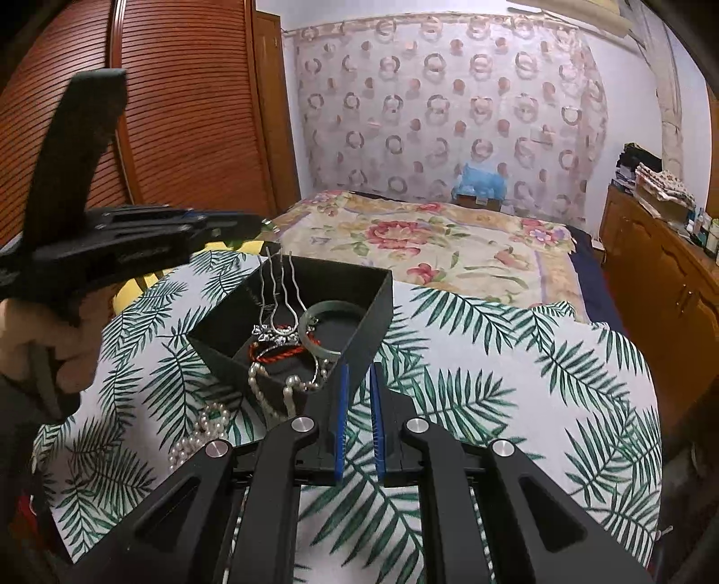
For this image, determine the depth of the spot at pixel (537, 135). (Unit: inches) 51.1
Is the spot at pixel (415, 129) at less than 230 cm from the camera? Yes
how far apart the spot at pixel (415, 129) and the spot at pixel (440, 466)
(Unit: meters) 2.072
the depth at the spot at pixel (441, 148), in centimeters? 166.9
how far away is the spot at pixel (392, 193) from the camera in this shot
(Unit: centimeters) 202.8
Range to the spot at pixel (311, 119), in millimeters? 1882
